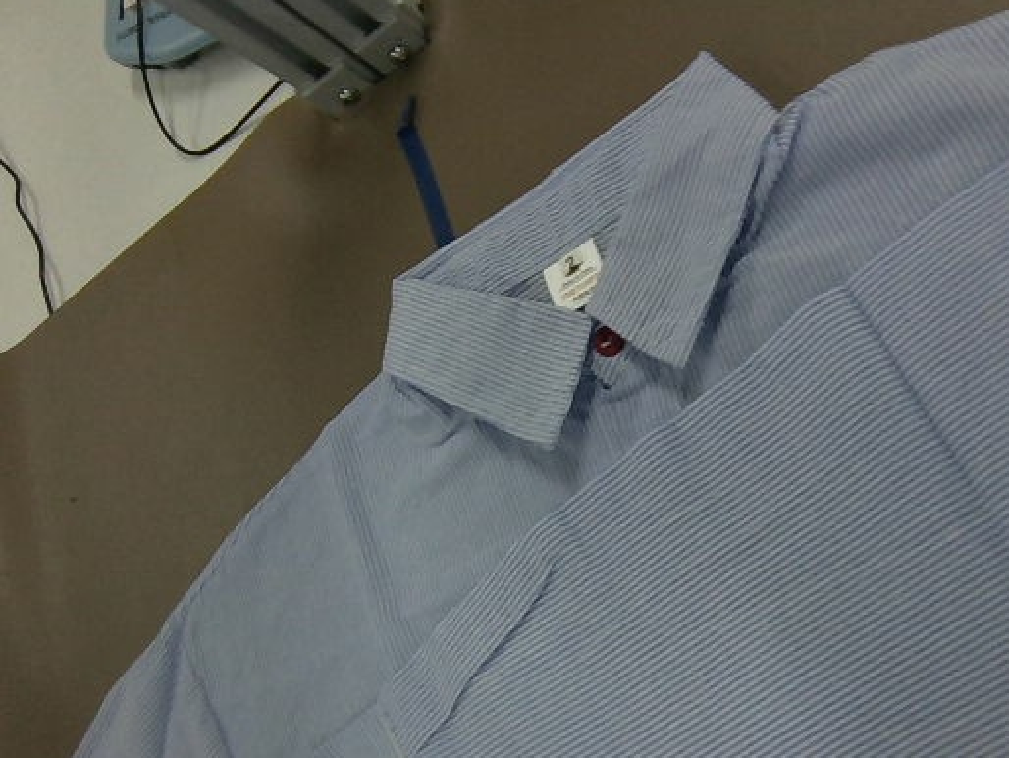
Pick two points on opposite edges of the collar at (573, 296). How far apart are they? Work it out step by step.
Actual size ~ 15.7 cm
Endpoints: (437, 397), (758, 161)
Size in the image = sqrt((758 - 437)**2 + (397 - 161)**2) = 398 px
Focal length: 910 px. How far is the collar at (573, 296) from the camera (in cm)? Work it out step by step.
Distance = focal length * actual size / size in the image = 910 * 15.7 / 398 = 35.9 cm
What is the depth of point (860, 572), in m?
0.300
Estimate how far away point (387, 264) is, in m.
0.422
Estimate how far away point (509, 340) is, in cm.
36.9
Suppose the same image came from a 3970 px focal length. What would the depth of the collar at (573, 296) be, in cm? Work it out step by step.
Distance = focal length * actual size / size in the image = 3970 * 15.7 / 398 = 156.6 cm
